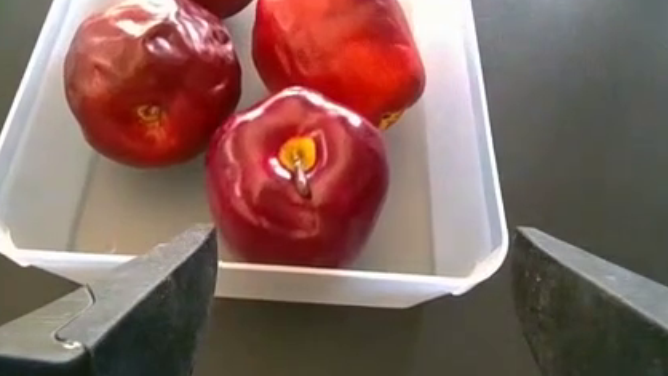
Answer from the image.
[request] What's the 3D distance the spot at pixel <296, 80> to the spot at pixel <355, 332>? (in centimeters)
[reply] 11.1 cm.
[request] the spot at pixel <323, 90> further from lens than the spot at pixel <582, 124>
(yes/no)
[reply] No.
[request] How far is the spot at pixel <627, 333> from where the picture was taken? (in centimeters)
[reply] 7.3 cm.
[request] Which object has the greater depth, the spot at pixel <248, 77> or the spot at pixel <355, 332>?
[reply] The spot at pixel <248, 77>.
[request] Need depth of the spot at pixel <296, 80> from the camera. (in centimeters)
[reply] 21.8 cm.
